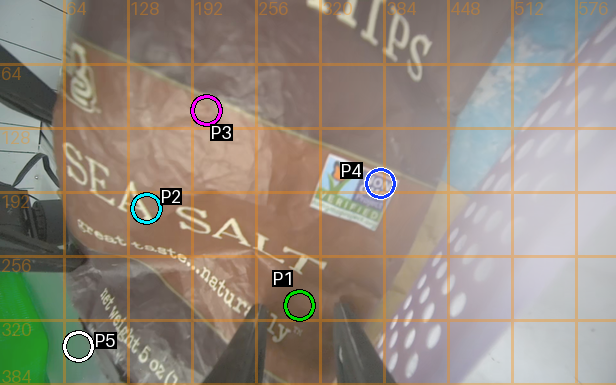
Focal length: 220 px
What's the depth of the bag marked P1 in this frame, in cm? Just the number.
9.2

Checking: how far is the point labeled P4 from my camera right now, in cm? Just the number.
7.7

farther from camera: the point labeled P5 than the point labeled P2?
Yes.

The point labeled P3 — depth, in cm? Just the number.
7.0

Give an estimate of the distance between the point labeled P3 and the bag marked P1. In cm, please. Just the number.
7.9

